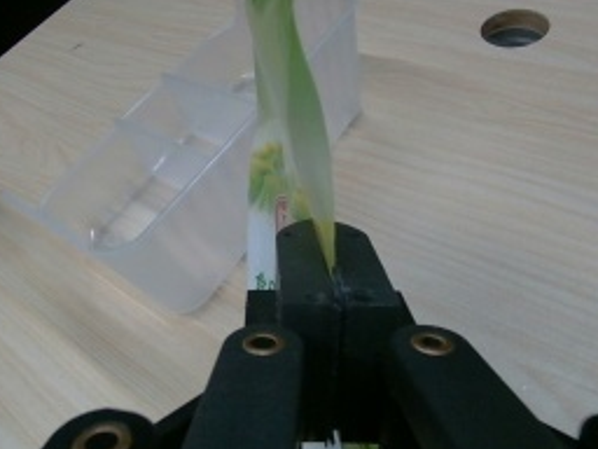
Give an estimate of the distance between the spot at pixel (x=442, y=333) and the spot at pixel (x=183, y=365). [millimeters] Answer: 251 mm.
Give me the range from the camera to the spot at pixel (x=279, y=354). [millimeters] Answer: 70 mm.
Seen from the camera, which is farther off, the spot at pixel (x=440, y=87) or the spot at pixel (x=120, y=321)? Answer: The spot at pixel (x=440, y=87).
Need to know if the spot at pixel (x=437, y=10) is further from the camera than the spot at pixel (x=442, y=333). Answer: Yes.
depth of the spot at pixel (x=456, y=328)
[millimeters] Answer: 274 mm.
Give the depth of the spot at pixel (x=183, y=365) relative to the camera. [millimeters] Answer: 299 mm.
What's the length of the vector from the spot at pixel (x=279, y=354) to the spot at pixel (x=440, y=87)? [millimeters] Answer: 356 mm.
